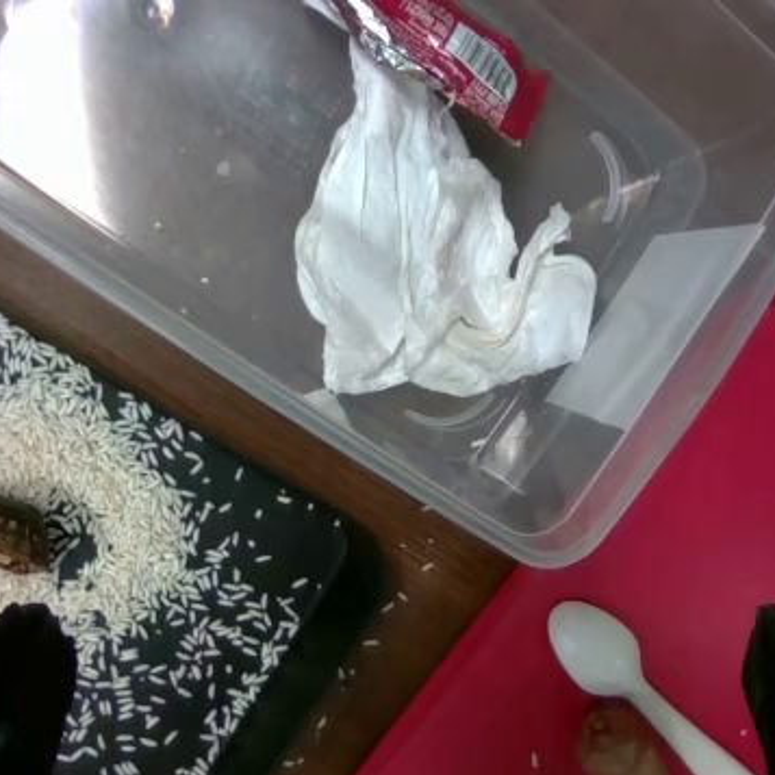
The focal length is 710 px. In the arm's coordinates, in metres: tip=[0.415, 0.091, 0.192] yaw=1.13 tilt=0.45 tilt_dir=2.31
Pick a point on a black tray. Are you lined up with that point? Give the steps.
Black tray: pixel (333, 552)
Where the gripper would land: (316, 452)
Error right in the image ≈ 0.008 m
Error up in the image ≈ -0.042 m
Image right, in the arm's axes = (cos(yaw), sin(yaw)) = (cos(1.13), sin(1.13)) = (0.427, 0.904)
Image up, in the arm's axes = (-sin(yaw), cos(yaw)) = (-0.904, 0.427)
Move = error right · image right + error up · image up = 0.008 · (0.427, 0.904) + (-0.042) · (-0.904, 0.427) = (0.041, -0.011) m
Target = tip + move = (0.415, 0.091) + (0.041, -0.011) = (0.456, 0.080) m
Distance to move = √(0.041² + (-0.011)²) = 0.042 m
Lined up (within 0.02 m)? 0.042 ≥ 0.02, so no
